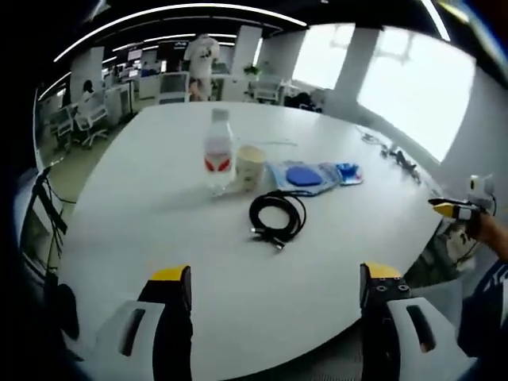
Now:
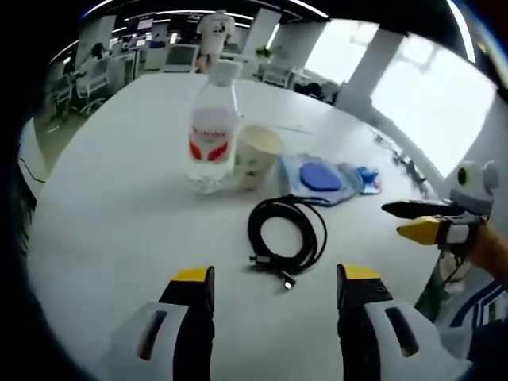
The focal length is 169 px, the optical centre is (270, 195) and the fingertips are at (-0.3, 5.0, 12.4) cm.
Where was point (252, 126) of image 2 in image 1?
[245, 146]
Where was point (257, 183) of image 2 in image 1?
[253, 185]
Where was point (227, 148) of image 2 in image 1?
[229, 163]
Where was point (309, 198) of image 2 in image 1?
[295, 192]
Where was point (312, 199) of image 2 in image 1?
[296, 192]
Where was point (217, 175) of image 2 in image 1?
[224, 183]
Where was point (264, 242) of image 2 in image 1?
[261, 221]
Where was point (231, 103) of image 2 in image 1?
[229, 134]
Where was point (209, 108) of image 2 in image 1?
[216, 138]
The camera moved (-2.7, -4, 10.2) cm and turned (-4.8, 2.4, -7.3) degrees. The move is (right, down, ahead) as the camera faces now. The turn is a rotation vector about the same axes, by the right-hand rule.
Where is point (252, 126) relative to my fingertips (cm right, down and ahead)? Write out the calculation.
Match in image 1: (245, 146)
Lens distortion: small
With the camera's turn undone = (245, 146) rotated by (4.8, -2.4, 7.3) degrees = (244, 127)
Disparity in x = 244 - 252 = -8 px, too small to triangulate
Depth ~ 24.4 cm
Right of the camera ~ -2.7 cm
Down from the camera ~ -10.6 cm
Offset = (right, down, depth) - fingertips = (-2.7, -10.6, 24.4) - (-0.3, 5.0, 12.4) = (-2.4, -15.6, 12.0) cm
Between the fingers? no
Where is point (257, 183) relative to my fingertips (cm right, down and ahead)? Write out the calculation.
Match in image 1: (253, 185)
Lens distortion: small
With the camera's turn undone = (253, 185) rotated by (4.8, -2.4, 7.3) degrees = (248, 168)
Disparity in y = 168 - 183 = -15 px
Pixels from centre = 168 - 195 = -27 px
Depth = (focal length * move down - pixels from centre * move ahead) / disparity = (169 * (-4) - (-27) * 10.2) / (-15) = (-676 - (-275.4)) / (-15) = -400.6 / (-15) = 26.7 cm
Right of the camera = (x - centre x) * depth / focal length = (257 - 270) * 26.7 / 169 = -2.1 cm
Down from the camera = (y - centre y) * depth / focal length = (183 - 195) * 26.7 / 169 = -1.9 cm
Offset = (right, down, depth) - fingertips = (-2.1, -1.9, 26.7) - (-0.3, 5.0, 12.4) = (-1.8, -6.9, 14.3) cm
Between the fingers? no
